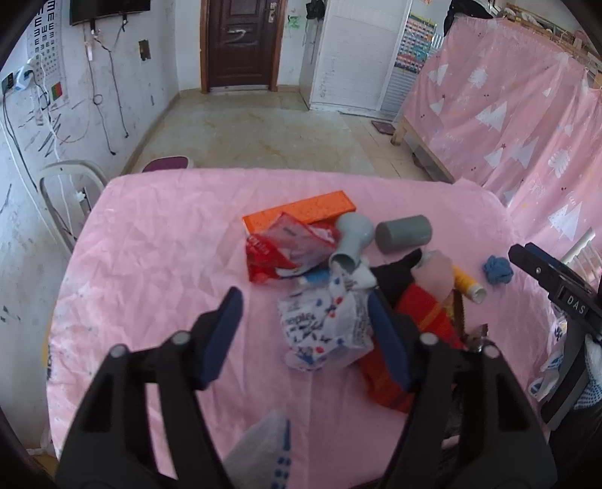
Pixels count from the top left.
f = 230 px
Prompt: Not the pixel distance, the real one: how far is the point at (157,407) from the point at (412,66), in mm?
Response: 2824 mm

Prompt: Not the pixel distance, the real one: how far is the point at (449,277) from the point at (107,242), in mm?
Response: 276 mm

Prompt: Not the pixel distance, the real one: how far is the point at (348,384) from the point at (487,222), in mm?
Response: 278 mm

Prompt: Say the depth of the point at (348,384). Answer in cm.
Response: 12.6 cm

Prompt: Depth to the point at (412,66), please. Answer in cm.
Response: 175.7 cm

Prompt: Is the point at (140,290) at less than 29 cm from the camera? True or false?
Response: true

